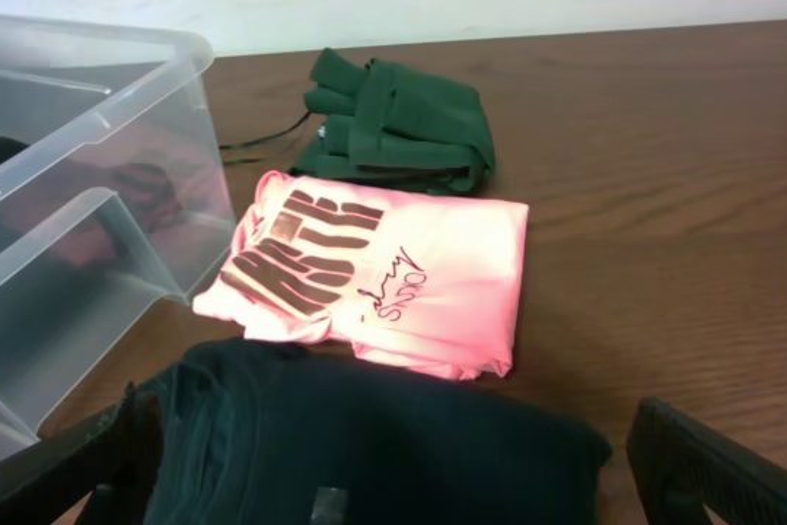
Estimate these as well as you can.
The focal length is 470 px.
I'd like the distance from the camera to the pink garment at pixel x=372, y=267. In centimeters, please.
26.5 cm
Estimate the sideways and vertical offset of the dark garment at pixel x=407, y=140 from the gripper's line of sight. In centimeters, please.
Right: 0.6 cm / up: 1.5 cm
If the hand keeps moving straight where it points, how far until the fingertips are level with the dark garment at pixel x=407, y=140? In centimeters, please.
23.9 cm
Right or left: which way to slide the gripper toward the pink garment at pixel x=372, y=267?
Left
